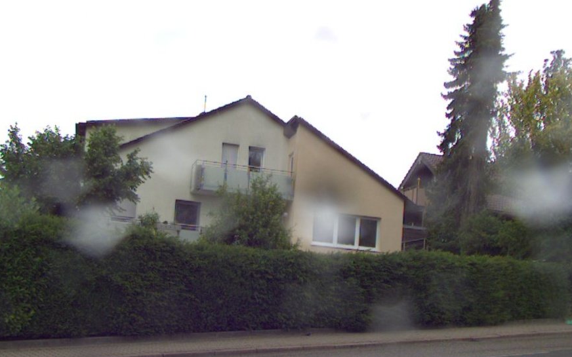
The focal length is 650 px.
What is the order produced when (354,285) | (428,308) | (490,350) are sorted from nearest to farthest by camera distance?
(490,350) < (354,285) < (428,308)

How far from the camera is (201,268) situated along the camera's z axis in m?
15.5

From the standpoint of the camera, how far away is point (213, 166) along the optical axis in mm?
28138

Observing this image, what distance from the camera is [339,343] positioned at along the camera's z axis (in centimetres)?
1518

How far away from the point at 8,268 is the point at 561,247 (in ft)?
66.9

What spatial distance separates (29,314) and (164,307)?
320 centimetres

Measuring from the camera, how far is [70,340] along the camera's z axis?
13481mm

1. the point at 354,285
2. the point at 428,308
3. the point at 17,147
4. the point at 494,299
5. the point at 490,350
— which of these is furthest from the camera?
the point at 17,147

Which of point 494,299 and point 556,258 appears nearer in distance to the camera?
point 494,299

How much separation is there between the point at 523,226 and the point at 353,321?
436 inches

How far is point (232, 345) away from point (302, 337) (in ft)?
7.48

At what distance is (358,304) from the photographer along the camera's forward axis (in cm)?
1846

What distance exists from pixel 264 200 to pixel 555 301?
12.1m

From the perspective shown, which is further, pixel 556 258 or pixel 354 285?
pixel 556 258

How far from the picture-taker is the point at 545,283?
24.2 meters

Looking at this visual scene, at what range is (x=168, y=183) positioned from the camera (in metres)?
28.8

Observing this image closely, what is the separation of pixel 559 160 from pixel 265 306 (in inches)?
615

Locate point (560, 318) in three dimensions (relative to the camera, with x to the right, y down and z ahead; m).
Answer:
(9.78, 4.84, 23.75)

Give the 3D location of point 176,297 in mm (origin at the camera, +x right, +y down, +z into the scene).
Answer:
(-2644, 2747, 15186)

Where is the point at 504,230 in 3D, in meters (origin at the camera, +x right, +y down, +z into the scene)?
(8.53, 2.04, 26.37)

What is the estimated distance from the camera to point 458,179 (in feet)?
113

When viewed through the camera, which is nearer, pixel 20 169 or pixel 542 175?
pixel 20 169

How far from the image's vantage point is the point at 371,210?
1185 inches
